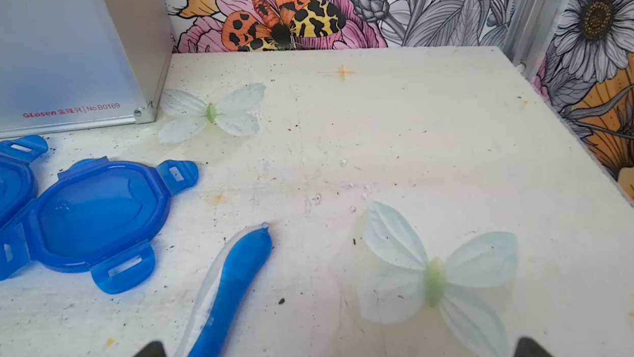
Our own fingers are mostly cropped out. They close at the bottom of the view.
Lateral shift needed to align the end effector with the blue toothbrush? Answer in centimeters. Roughly is fine. Use a full sentence.
The left/right gap between the gripper fingers and the blue toothbrush measures 6 centimetres to the left.
Lateral shift needed to align the end effector with the blue lid @ (89, 224)? Answer in centimeters. Roughly is fine. Use a full sentence.
The left/right gap between the gripper fingers and the blue lid @ (89, 224) measures 17 centimetres to the left.
fingertips to the blue toothbrush, forward component along the approach axis only? Answer in centimeters. Roughly is fine. Use a full sentence.
For the fingertips to be even with the blue toothbrush, the arm must advance 10 centimetres.
Advance the TCP 26 centimetres along its approach direction: would it remain short of the blue lid @ (89, 224)? (yes/no)
no
